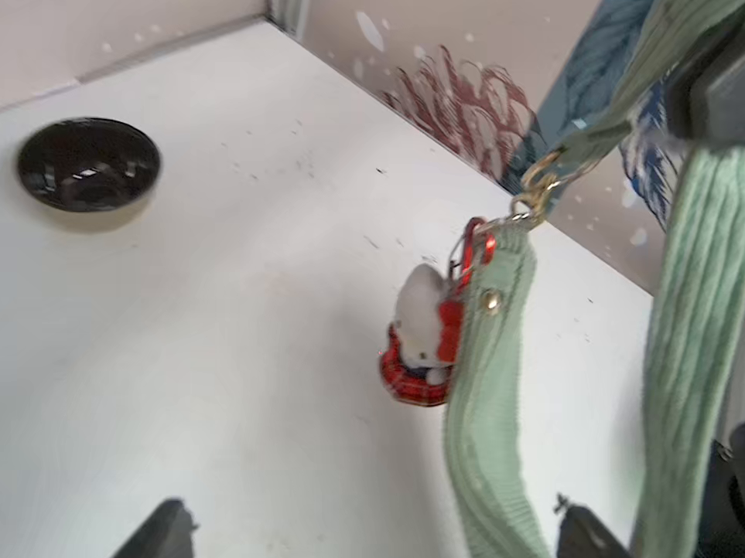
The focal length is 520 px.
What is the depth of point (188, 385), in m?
0.41
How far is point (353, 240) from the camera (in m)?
0.56
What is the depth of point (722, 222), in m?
0.13
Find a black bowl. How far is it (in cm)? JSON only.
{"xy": [91, 161], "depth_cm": 48.6}
